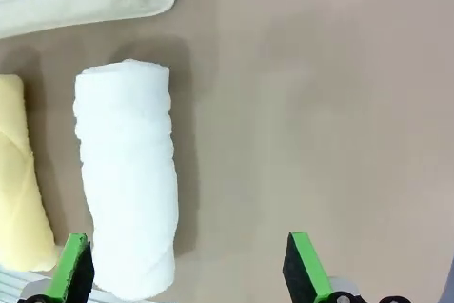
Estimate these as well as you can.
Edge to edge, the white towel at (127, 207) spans 8.2 cm.
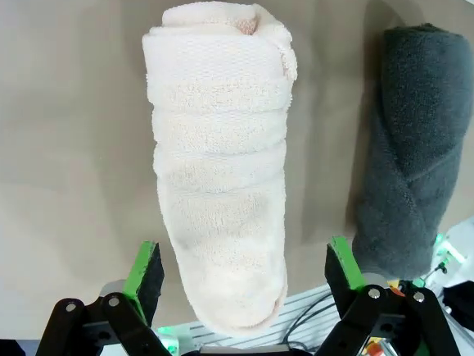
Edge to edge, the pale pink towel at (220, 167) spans 6.8 cm.
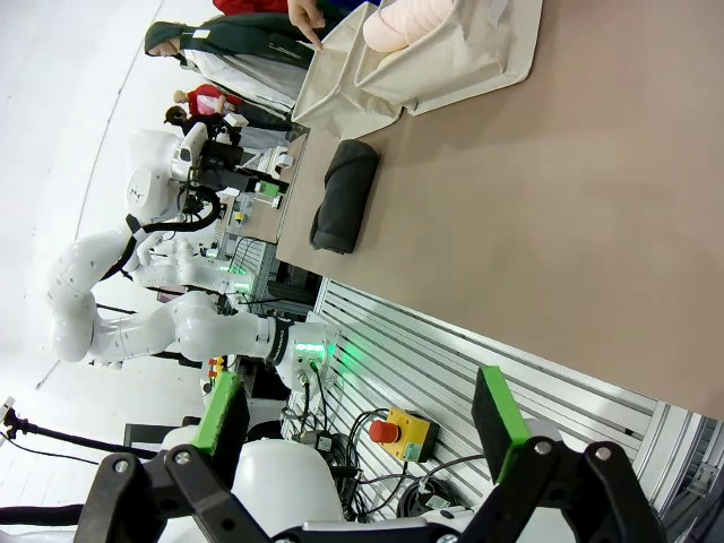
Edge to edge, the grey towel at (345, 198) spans 7.8 cm.
